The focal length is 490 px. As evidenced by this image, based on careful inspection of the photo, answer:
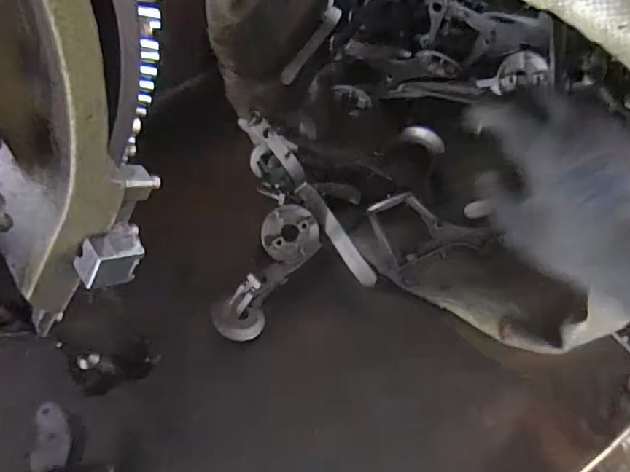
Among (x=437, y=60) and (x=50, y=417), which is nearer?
(x=50, y=417)

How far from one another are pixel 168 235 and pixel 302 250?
0.21 m

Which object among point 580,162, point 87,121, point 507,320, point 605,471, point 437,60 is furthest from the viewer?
point 605,471

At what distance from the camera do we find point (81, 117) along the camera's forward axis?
0.16 m

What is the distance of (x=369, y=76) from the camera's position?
469 mm

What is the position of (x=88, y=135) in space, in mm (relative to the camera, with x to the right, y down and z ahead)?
(-76, -34, 164)

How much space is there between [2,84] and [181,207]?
374mm

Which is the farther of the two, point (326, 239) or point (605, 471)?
point (605, 471)

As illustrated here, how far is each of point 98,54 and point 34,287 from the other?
120 millimetres

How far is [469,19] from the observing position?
432 mm

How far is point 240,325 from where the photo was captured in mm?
374

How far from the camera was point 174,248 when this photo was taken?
532mm

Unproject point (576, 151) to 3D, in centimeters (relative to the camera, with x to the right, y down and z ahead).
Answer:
(14.5, -4.7, 26.9)

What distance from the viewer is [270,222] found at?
1.205 ft

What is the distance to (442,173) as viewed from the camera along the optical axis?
45.3 centimetres

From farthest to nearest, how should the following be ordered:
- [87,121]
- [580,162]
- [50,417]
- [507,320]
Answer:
[507,320]
[50,417]
[580,162]
[87,121]

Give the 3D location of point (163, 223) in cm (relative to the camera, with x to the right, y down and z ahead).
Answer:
(-16.3, -1.3, 52.3)

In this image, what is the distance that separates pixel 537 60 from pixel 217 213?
0.35 m

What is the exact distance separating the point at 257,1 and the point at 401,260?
0.30m

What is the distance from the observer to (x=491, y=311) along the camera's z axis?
375mm

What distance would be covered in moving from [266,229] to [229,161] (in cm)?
21.0

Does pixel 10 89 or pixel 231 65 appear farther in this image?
pixel 231 65

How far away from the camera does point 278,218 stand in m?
0.37
